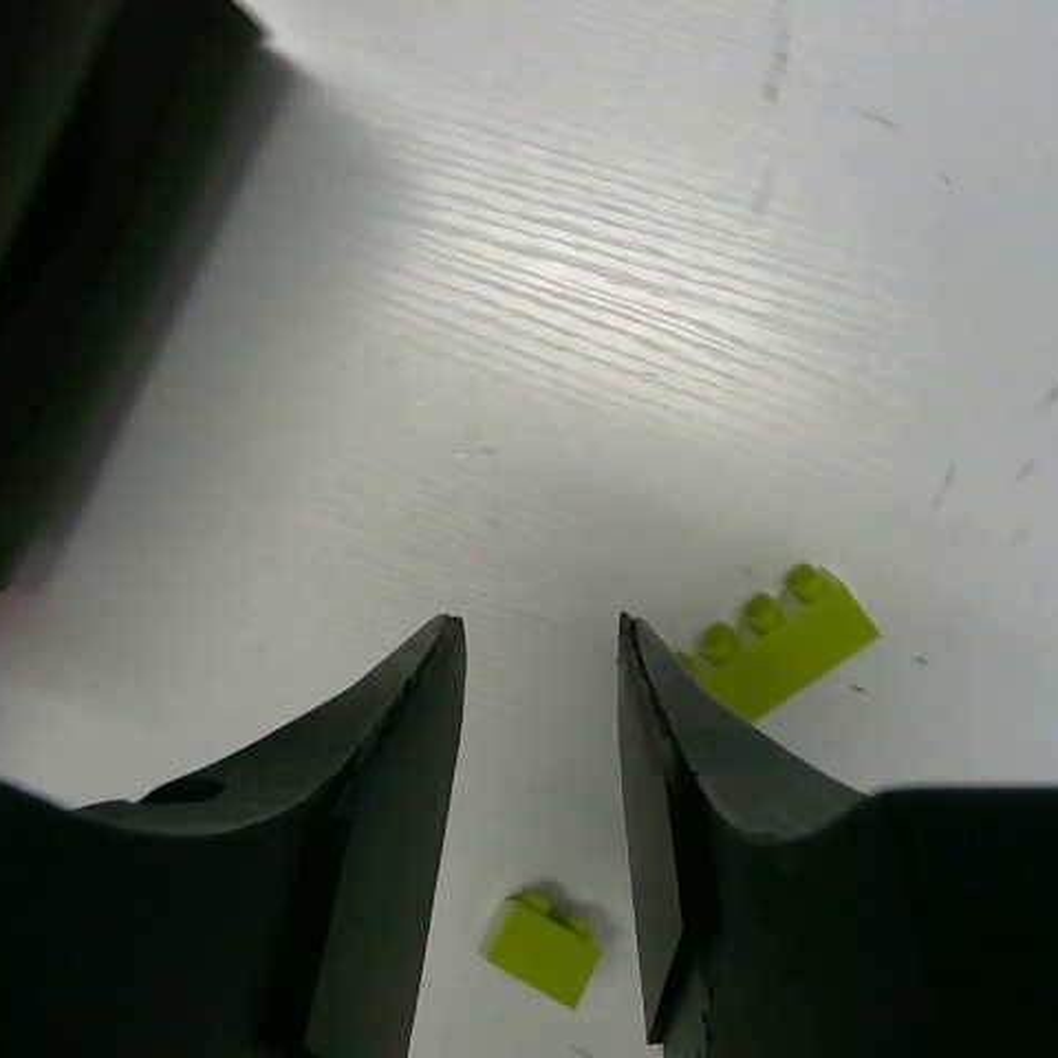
### how long is the yellow-green lego located at column 543, row 946 actually, not in the image
(Unit: cm)
~3.3 cm

